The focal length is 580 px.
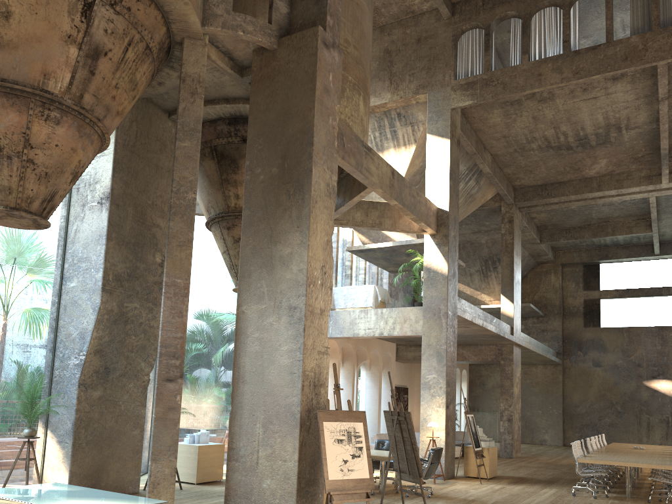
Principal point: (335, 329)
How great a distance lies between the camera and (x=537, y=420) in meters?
27.7

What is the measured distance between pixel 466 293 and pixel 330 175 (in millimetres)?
20664

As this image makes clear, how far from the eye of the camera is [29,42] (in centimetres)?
619

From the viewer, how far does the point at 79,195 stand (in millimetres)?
9226

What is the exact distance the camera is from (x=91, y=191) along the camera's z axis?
9.08 meters

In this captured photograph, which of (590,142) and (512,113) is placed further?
(590,142)

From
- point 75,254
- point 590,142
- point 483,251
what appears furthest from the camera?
point 483,251

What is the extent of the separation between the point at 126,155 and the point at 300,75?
3.30 m

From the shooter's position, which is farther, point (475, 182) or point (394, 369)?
point (394, 369)

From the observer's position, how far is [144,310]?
9346 millimetres

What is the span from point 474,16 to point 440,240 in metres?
5.54

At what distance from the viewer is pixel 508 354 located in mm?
19711

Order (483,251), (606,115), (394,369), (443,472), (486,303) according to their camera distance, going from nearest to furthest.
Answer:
(443,472), (606,115), (394,369), (483,251), (486,303)

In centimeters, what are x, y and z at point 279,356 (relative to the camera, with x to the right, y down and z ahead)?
(-70, 32, 713)

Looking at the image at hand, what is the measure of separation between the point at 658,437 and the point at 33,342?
1589 inches

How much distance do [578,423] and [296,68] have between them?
24.1m

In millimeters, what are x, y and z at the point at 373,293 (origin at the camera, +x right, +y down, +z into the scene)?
(1011, -991, 15451)

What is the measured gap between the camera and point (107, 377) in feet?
29.7

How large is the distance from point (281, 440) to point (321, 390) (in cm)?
81

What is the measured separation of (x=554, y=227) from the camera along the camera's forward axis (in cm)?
2446

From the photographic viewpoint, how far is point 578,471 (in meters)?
11.3

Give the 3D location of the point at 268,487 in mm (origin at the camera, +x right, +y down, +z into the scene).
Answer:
(-812, 1899, 6962)
